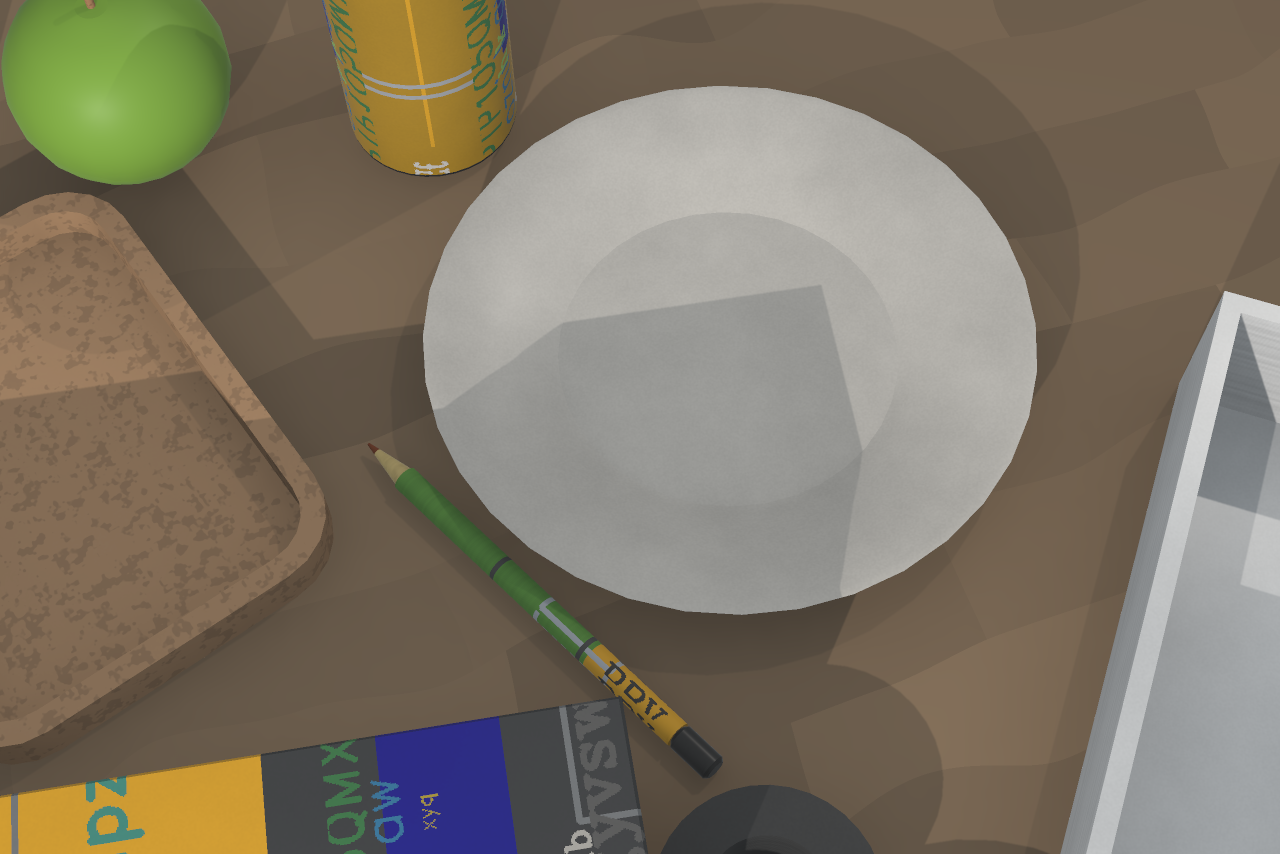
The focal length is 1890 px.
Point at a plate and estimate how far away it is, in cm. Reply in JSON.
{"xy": [730, 350], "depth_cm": 56.0}
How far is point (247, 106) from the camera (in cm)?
60.9
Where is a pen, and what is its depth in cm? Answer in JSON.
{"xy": [553, 617], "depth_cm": 51.7}
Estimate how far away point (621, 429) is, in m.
0.55
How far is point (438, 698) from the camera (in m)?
0.51
